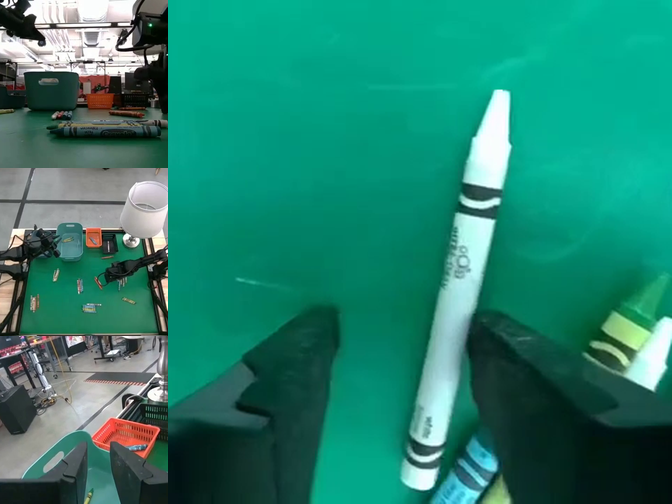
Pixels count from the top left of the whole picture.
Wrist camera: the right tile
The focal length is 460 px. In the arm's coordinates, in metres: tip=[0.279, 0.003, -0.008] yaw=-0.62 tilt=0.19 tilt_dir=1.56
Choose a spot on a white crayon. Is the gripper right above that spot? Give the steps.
White crayon: pixel (457, 266)
Where the gripper would land: (409, 324)
Offset right in the image: about 0.011 m
Offset up in the image: about 0.015 m
Image right, in the arm's axes = (cos(yaw), sin(yaw)) = (cos(-0.62), sin(-0.62)) = (0.814, -0.581)
Image up, in the arm's axes = (-sin(yaw), cos(yaw)) = (0.581, 0.814)
Move = offset right * image right + offset up * image up = 0.011 * (0.814, -0.581) + 0.015 * (0.581, 0.814) = (0.018, 0.006) m
New position = tip + move = (0.279, 0.003) + (0.018, 0.006) = (0.297, 0.009) m
Distance to move = sqrt(0.018^2 + 0.006^2) = 0.019 m
Lined up (within 0.02 m)? 0.019 < 0.02, so yes
